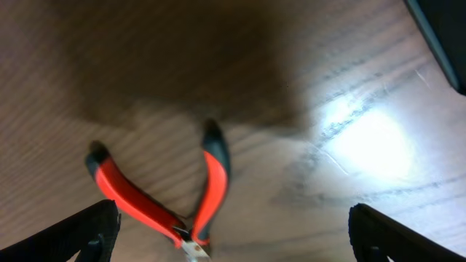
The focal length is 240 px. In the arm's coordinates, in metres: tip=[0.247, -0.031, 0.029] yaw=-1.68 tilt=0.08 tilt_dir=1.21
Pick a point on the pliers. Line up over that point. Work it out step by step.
Pliers: at (215, 189)
Where the gripper would land: (239, 157)
Offset right in the picture ≈ -0.013 m
Offset up in the picture ≈ -0.013 m
Picture right, in the arm's axes = (cos(yaw), sin(yaw)) = (cos(-1.68), sin(-1.68)) = (-0.109, -0.994)
Picture up, in the arm's axes = (-sin(yaw), cos(yaw)) = (0.994, -0.109)
Move = offset right × picture right + offset up × picture up = -0.013 × (-0.109, -0.994) + (-0.013) × (0.994, -0.109) = (-0.012, 0.014) m
Target = tip + move = (0.247, -0.031) + (-0.012, 0.014) = (0.235, -0.017) m
Length of the move = √((-0.012)² + 0.014²) = 0.018 m
Lined up before the move (within 0.02 m)? 0.018 < 0.02, so yes
